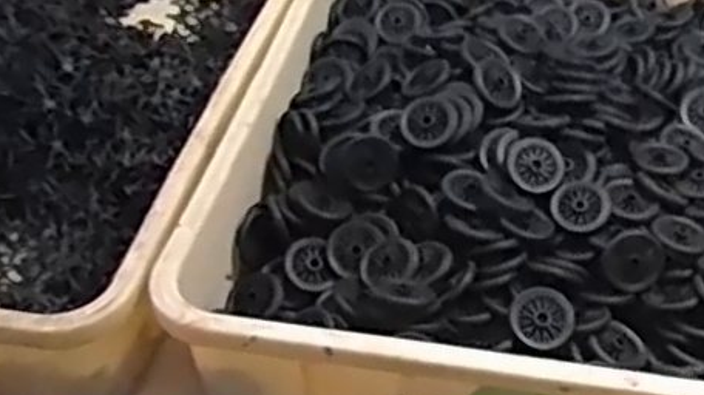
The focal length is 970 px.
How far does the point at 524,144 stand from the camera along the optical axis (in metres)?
0.627

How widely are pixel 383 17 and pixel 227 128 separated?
8.59 inches

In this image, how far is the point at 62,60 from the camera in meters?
0.722

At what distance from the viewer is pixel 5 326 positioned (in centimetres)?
50.5

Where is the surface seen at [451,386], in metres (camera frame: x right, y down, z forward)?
(0.052, 0.098, 0.500)

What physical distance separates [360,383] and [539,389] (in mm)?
95

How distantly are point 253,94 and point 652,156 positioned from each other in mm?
272

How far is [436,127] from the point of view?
2.102 ft

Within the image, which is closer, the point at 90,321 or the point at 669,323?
the point at 90,321

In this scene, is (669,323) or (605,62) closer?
(669,323)

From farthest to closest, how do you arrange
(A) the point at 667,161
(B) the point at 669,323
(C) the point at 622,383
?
(A) the point at 667,161, (B) the point at 669,323, (C) the point at 622,383

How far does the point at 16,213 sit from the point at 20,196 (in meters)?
0.012

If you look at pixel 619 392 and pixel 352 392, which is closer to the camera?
pixel 619 392

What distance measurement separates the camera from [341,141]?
2.118 ft

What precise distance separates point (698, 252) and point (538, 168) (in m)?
0.113

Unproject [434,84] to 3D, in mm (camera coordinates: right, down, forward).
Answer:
(58, -78, 673)

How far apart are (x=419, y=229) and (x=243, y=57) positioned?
0.175 meters

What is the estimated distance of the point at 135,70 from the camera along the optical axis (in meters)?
0.733

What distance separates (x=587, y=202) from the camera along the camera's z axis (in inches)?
24.25

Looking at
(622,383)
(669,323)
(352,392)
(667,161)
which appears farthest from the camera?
(667,161)

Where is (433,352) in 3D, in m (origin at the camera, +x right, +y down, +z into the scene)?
(0.041, 0.077, 0.481)

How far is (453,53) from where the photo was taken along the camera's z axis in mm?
681

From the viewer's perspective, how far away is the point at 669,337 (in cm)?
56.8
